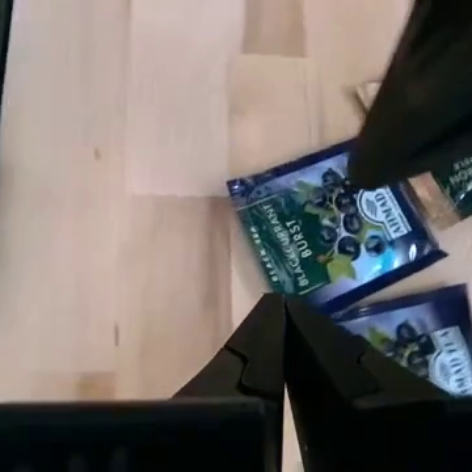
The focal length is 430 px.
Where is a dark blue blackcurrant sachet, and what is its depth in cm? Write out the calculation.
Pixel: (340, 237)
Endpoints: (302, 158), (370, 294)
Size in the image = √((370 − 302)² + (294 − 158)²) = 152 px
Physical size ≈ 6.3 cm
Distance = focal length × physical size / size in the image = 430 × 6.3 / 152 = 17.8 cm
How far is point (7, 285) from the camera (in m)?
0.16
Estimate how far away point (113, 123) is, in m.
0.18
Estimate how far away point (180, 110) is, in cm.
18.2
